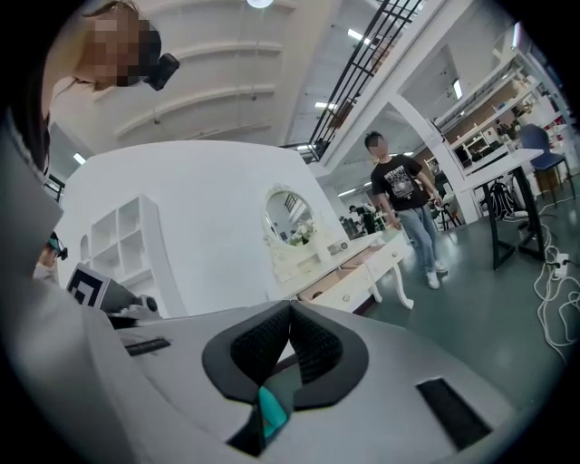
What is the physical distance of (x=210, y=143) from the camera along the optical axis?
1301 mm

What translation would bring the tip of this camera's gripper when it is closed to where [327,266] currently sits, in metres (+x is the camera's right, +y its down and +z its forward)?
(0.245, 0.180, 0.744)

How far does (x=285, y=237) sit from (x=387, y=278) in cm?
151.1

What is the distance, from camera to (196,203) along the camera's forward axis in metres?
1.085

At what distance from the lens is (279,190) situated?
4.249ft

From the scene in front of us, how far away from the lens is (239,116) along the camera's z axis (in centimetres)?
377.9

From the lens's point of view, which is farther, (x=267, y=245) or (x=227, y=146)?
(x=227, y=146)

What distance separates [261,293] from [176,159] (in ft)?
5.419

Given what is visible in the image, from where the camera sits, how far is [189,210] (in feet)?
3.460

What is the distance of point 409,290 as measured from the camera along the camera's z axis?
3.553 feet

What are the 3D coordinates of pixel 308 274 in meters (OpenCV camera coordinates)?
(0.121, 0.293, 0.896)

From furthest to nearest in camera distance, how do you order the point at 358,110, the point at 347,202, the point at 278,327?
the point at 347,202
the point at 358,110
the point at 278,327

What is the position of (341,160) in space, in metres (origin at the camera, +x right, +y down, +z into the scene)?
(1.295, -1.802, 3.168)

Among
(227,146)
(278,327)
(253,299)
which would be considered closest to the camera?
(278,327)

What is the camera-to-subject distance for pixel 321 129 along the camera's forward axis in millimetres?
3519

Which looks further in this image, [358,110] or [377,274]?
[358,110]

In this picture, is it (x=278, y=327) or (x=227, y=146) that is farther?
(x=227, y=146)

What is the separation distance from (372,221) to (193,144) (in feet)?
14.745

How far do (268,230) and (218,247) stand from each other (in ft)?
1.466

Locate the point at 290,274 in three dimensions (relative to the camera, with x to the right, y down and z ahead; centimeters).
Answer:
(-0.2, 33.1, 101.5)

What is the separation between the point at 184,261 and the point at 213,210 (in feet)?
1.640

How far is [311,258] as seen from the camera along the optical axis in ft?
3.814

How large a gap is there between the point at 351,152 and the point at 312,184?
2377mm

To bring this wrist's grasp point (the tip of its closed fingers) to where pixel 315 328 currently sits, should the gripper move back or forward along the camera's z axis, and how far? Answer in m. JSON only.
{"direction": "back", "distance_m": 0.030}

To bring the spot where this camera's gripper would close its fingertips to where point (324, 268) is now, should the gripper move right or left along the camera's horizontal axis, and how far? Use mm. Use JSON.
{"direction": "right", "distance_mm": 225}

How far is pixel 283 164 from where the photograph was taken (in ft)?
4.756

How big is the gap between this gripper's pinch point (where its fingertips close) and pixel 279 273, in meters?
0.941
